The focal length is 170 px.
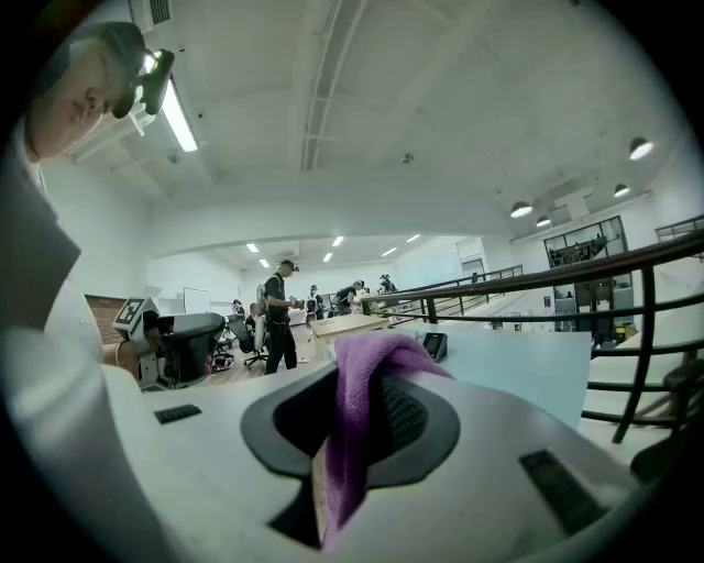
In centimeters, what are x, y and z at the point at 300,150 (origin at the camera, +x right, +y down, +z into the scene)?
(-79.8, -194.6, 209.3)

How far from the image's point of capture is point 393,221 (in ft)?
9.872

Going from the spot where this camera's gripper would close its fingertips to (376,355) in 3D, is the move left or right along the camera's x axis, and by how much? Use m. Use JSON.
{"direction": "right", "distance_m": 0.019}

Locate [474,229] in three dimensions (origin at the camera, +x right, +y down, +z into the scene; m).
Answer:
(3.147, -1.276, 3.677)

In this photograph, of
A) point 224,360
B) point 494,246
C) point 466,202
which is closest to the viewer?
point 224,360

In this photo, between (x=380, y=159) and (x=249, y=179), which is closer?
(x=249, y=179)

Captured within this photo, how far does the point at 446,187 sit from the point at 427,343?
3992 millimetres

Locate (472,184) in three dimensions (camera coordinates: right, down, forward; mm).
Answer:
(2890, -2291, 3216)

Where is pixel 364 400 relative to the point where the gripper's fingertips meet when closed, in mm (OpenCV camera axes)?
(13, 12, -31)

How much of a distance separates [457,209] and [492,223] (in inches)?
61.20

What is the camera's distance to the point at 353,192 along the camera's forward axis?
2.788 metres

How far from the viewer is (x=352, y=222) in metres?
2.791

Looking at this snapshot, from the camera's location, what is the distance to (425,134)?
6.971ft

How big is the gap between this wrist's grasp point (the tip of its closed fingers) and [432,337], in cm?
67.7

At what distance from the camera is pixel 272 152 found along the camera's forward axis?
6.839 ft

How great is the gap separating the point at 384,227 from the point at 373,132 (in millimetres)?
1620

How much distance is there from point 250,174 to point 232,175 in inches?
13.57

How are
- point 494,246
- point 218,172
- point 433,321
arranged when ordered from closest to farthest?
point 433,321
point 218,172
point 494,246

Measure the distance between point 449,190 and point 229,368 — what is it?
19.894 ft

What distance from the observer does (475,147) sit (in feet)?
7.234

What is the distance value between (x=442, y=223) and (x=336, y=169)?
2.502m

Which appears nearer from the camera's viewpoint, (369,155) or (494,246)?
(369,155)

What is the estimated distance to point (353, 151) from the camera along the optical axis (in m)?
2.468

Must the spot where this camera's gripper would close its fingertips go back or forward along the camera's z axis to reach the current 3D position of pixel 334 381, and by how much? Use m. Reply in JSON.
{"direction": "back", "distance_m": 0.020}

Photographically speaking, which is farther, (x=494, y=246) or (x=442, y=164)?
(x=494, y=246)

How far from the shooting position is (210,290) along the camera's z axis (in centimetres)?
390.8

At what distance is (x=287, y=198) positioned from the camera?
2.465m
